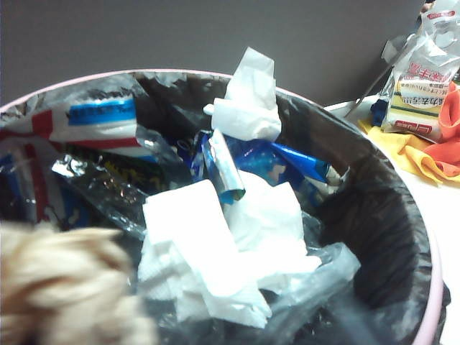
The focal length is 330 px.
### how far left or right do the fingers have to go to be in line with the trash can at pixel (372, 215)
[centimeters] Number only. Use signs: + is right.
8.9

### For alignment with the white tissue at pixel (246, 115), is a rightward move of the end effector required? Answer yes or no.
Yes.

### Approach-axis distance from fingertips to the white tissue at pixel (246, 115), please. [centimeters] Number only.
14.2

